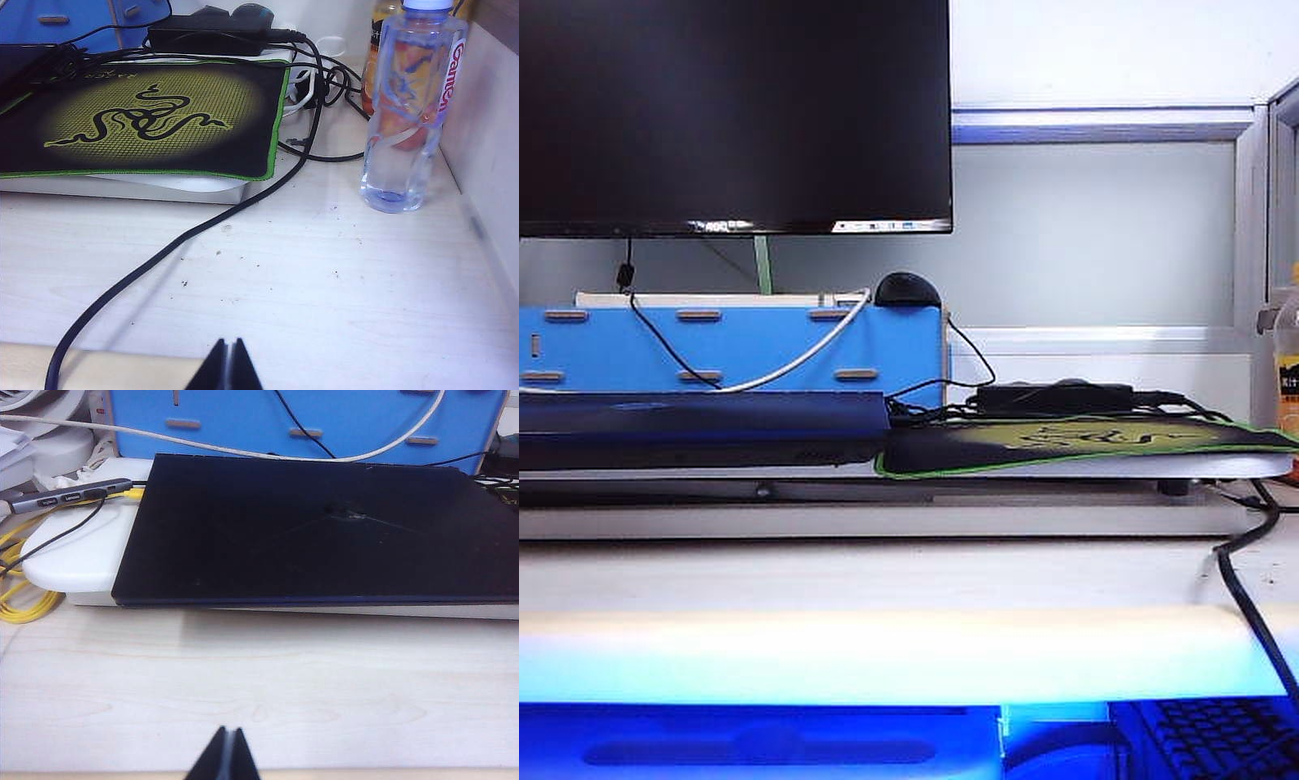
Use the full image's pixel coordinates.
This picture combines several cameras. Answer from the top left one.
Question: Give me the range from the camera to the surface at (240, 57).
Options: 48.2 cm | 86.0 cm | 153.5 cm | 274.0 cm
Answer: 48.2 cm

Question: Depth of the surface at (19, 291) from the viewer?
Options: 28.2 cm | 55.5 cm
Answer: 28.2 cm

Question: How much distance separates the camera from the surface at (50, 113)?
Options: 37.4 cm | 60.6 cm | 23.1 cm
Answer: 37.4 cm

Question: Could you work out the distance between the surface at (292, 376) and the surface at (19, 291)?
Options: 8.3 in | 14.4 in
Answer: 8.3 in

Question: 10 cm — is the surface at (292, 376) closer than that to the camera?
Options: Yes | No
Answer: No

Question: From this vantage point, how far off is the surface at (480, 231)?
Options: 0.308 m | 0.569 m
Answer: 0.308 m

